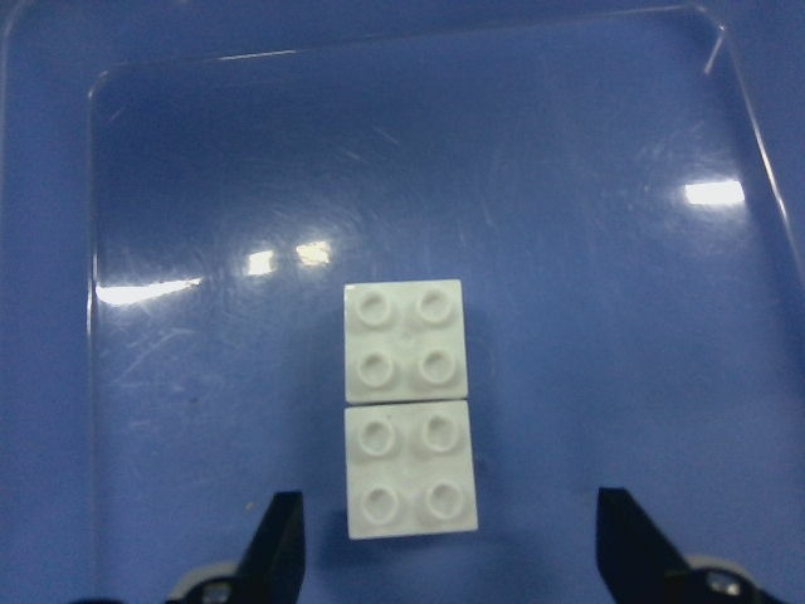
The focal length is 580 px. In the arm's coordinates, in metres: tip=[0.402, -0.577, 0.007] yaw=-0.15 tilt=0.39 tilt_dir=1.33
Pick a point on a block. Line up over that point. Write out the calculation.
Block: at (409, 449)
Where the gripper would land: (449, 516)
Offset right in the picture: about -0.011 m
Offset up in the picture: about 0.018 m
Picture right, in the arm's axes = (cos(yaw), sin(yaw)) = (cos(-0.15), sin(-0.15)) = (0.989, -0.149)
Picture up, in the arm's axes = (-sin(yaw), cos(yaw)) = (0.149, 0.989)
Move = offset right * picture right + offset up * picture up = -0.011 * (0.989, -0.149) + 0.018 * (0.149, 0.989) = (-0.008, 0.019) m
Goal = tip + move = (0.402, -0.577) + (-0.008, 0.019) = (0.394, -0.558) m
Distance to move = sqrt((-0.008)^2 + 0.019^2) = 0.021 m
Lined up already (within 0.02 m)? 0.021 >= 0.02, so no
